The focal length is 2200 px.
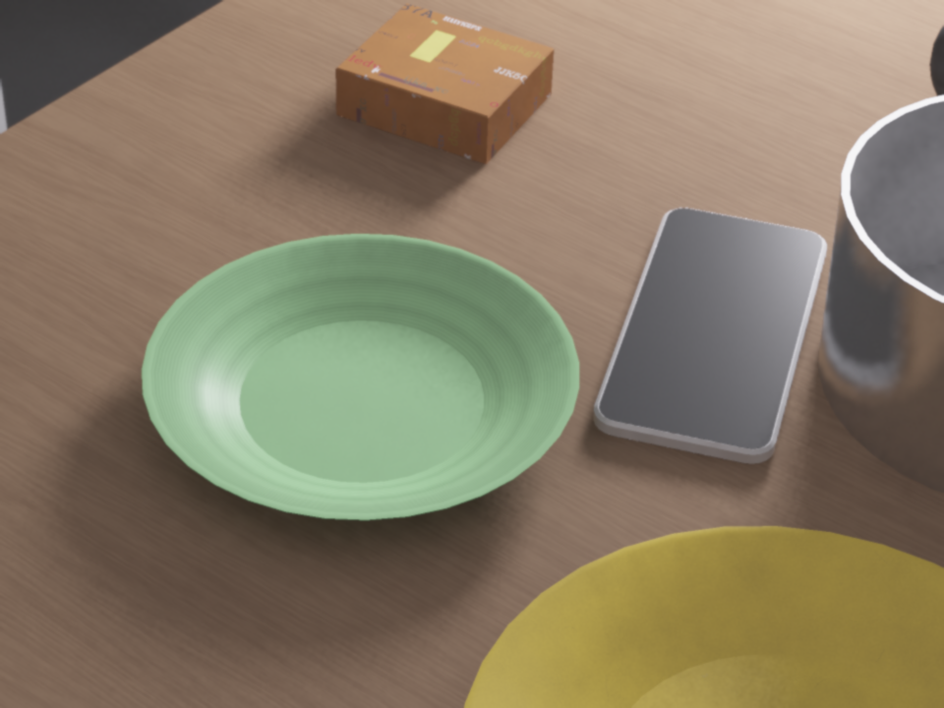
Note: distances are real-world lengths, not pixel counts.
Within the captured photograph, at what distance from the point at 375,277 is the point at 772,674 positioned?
0.271 metres

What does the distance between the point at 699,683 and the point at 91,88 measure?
481 millimetres

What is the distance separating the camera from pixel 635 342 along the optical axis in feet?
3.149

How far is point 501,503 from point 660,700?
0.121 m

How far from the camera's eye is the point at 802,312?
97.9 centimetres

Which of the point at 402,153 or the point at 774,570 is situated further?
the point at 402,153

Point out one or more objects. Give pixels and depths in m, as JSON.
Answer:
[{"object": "phone", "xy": [713, 336], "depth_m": 0.964}]

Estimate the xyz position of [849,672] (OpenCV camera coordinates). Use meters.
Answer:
(0.141, 0.119, 0.823)

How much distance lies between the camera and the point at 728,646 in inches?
32.65

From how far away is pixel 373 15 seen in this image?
117.5 cm

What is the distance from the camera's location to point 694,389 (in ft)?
3.074

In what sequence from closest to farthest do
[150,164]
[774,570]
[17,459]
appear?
[774,570] < [17,459] < [150,164]

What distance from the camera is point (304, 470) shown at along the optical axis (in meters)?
0.899

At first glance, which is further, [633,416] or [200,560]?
[633,416]

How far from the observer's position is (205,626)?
0.837 metres

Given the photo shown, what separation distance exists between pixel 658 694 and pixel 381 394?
0.644ft

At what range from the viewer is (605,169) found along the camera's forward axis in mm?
1073

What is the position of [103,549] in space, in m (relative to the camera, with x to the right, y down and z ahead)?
(-0.145, 0.077, 0.867)
